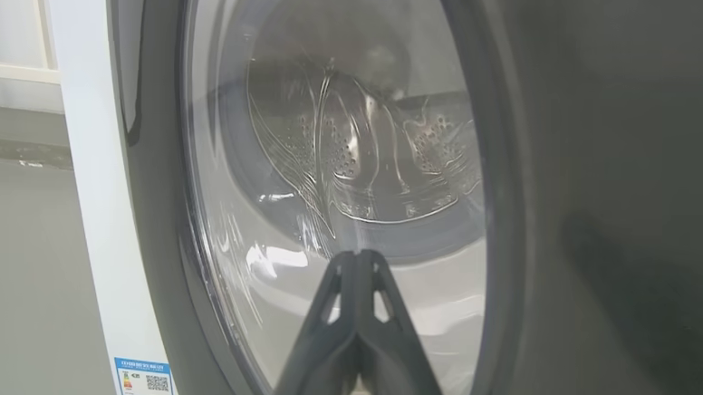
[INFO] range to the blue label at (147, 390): 557 mm
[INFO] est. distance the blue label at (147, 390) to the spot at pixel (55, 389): 184 mm
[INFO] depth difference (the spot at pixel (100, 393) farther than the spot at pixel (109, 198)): 206 mm
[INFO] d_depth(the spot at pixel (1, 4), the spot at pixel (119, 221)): 576 mm
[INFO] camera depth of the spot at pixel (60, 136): 1153 mm
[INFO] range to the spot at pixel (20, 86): 1178 mm
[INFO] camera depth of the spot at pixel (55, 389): 634 mm
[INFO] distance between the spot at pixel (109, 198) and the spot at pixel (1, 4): 940 mm
